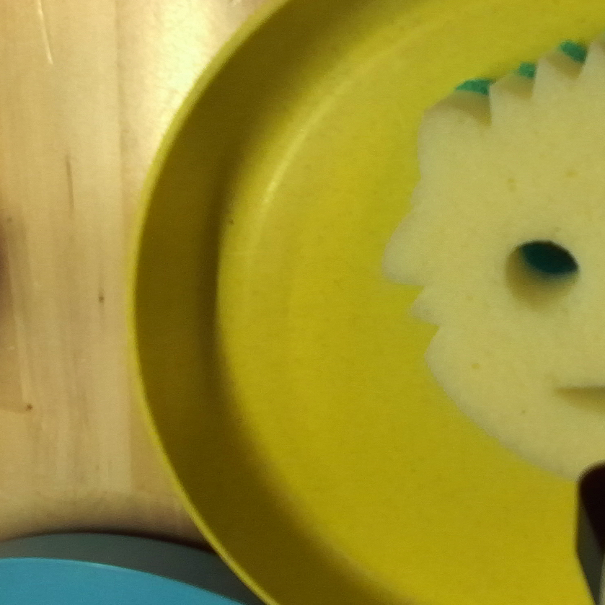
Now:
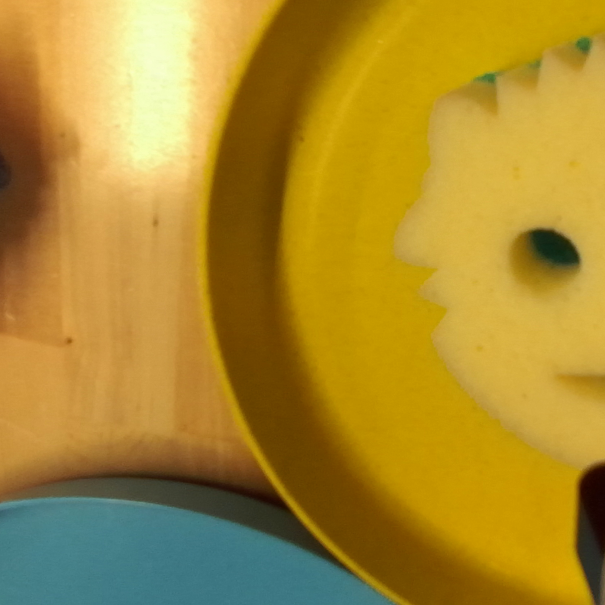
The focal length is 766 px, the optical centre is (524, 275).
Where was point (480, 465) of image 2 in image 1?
[423, 524]
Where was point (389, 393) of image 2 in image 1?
[330, 457]
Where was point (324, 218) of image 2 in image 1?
[256, 296]
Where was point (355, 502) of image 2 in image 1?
[303, 560]
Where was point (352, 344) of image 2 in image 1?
[292, 411]
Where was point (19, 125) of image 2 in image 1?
out of view
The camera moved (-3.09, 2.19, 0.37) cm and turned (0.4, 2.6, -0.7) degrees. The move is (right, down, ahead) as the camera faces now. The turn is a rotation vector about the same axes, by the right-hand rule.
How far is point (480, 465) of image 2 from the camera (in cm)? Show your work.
In image 1: (423, 524)
Lens distortion: small
Without the rotation = (423, 524) rotated by (-0.4, -2.6, 0.7) degrees = (384, 530)
Disparity in x = 384 - 480 = -96 px
Pixels from centre = 384 - 524 = -140 px
Depth = (focal length * move right - pixels from centre * move ahead) / disparity = (766 * (-3.09) - (-140) * 0.37) / (-96) = (-2366.94 - (-51.8)) / (-96) = -2315.14 / (-96) = 24.1 cm
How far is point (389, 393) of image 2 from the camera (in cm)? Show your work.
In image 1: (330, 457)
Lens distortion: small
Without the rotation = (330, 457) rotated by (-0.4, -2.6, 0.7) degrees = (290, 462)
Disparity in x = 290 - 389 = -99 px
Pixels from centre = 290 - 524 = -234 px
Depth = (focal length * move right - pixels from centre * move ahead) / disparity = (766 * (-3.09) - (-234) * 0.37) / (-99) = (-2366.94 - (-86.58)) / (-99) = -2280.36 / (-99) = 23.0 cm
